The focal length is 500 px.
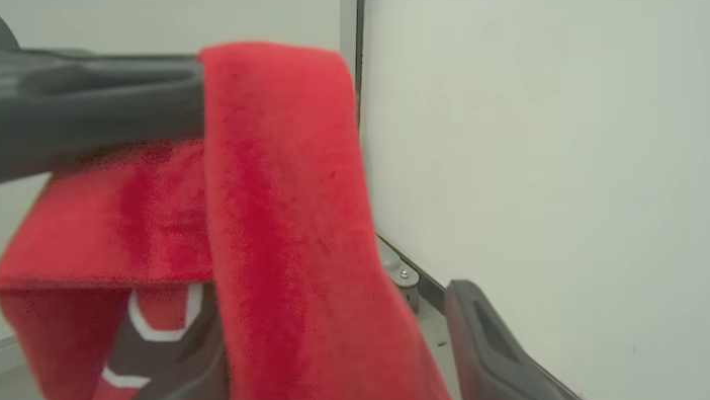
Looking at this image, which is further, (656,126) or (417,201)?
(417,201)

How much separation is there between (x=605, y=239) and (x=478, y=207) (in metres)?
0.194

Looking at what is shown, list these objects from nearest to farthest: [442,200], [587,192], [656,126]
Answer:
[656,126] → [587,192] → [442,200]

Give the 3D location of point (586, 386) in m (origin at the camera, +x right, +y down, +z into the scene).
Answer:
(0.294, 0.234, 0.594)

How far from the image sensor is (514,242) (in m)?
0.655

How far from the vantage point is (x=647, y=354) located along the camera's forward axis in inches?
20.16

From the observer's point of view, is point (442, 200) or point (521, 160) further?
point (442, 200)

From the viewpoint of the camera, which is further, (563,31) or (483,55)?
(483,55)

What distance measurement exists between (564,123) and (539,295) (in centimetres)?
22.1

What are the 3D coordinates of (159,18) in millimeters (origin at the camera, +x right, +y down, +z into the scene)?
(-240, -219, 649)

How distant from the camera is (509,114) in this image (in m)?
0.619

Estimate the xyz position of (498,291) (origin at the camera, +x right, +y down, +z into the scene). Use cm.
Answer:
(20.4, 12.9, 69.8)

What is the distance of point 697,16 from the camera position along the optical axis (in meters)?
0.422

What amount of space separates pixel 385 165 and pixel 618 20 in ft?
1.479

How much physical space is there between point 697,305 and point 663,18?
0.264m

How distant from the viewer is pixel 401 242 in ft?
2.918

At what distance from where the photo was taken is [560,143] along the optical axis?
0.562 metres

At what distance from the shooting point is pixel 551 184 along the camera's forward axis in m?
0.584

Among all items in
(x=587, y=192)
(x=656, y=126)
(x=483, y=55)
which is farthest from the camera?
(x=483, y=55)

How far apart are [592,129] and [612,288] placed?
17.4cm

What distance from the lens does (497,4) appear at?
0.600 meters

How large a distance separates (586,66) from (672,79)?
0.297 ft

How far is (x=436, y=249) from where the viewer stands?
80.8 cm
